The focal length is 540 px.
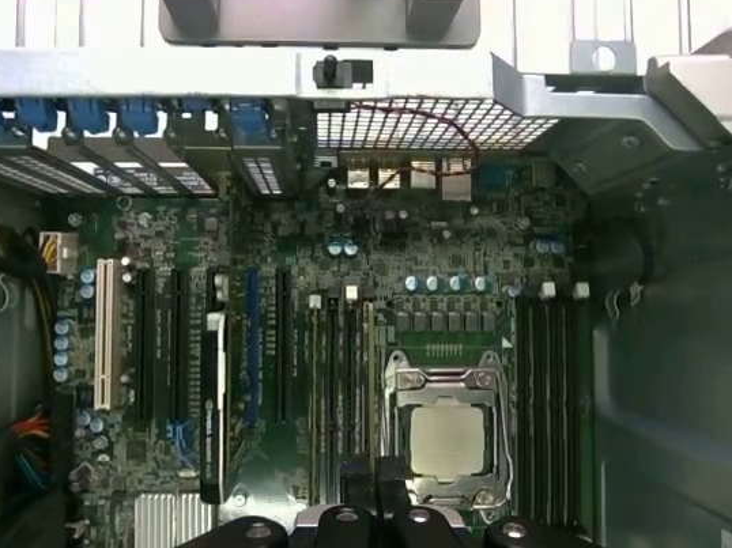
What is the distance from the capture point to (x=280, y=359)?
31.3 cm

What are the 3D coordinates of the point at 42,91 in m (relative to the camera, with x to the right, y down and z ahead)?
(-0.105, -0.059, 0.168)

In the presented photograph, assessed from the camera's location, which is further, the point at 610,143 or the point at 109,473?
the point at 109,473

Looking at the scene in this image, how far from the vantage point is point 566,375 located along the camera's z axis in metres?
0.331

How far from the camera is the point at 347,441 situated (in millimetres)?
316

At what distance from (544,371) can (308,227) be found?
0.167 metres

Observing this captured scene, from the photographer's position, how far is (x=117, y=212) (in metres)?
0.315

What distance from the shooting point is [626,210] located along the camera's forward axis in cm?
29.4

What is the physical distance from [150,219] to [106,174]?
5.5 centimetres

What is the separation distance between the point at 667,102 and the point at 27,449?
0.330 metres

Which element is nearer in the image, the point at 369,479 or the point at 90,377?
the point at 369,479

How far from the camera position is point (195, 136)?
0.698 ft

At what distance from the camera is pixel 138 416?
30.2 cm

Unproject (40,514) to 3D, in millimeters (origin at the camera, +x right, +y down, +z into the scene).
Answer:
(-163, 120, 259)

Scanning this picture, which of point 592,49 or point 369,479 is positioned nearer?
point 369,479

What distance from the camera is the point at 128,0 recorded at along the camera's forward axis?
1.114ft

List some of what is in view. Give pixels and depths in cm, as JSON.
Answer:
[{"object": "socket", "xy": [446, 435], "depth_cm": 31.7}]

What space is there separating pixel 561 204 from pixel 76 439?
0.322 meters
